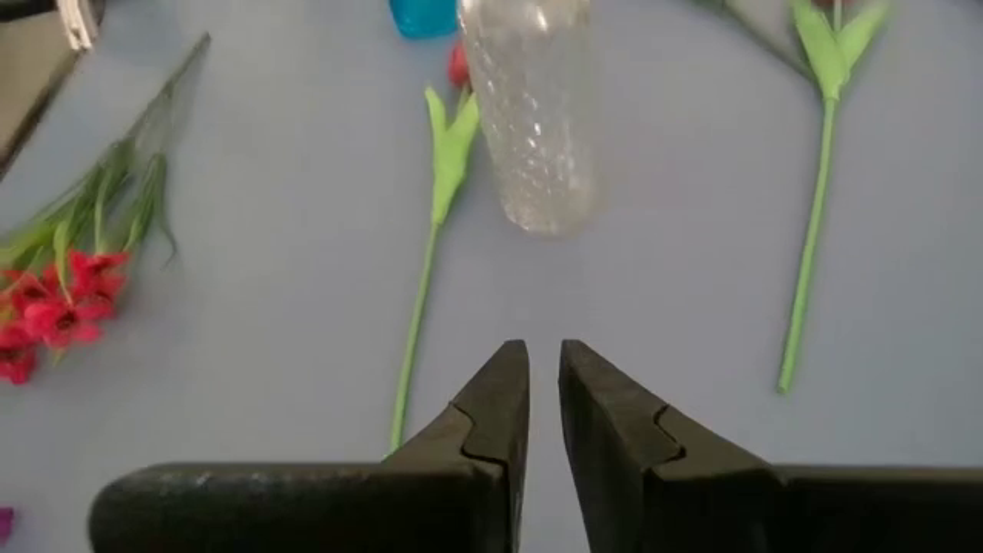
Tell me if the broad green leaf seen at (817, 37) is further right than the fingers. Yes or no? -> yes
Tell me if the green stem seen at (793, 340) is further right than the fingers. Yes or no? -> yes
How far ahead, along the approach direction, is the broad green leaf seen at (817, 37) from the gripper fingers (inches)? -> 9.5 in
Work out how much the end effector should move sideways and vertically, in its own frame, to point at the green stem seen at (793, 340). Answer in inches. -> right 4.6 in and down 1.7 in
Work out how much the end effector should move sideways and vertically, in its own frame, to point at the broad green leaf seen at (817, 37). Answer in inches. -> right 7.3 in and up 3.5 in
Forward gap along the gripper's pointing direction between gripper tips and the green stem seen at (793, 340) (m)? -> 0.094 m
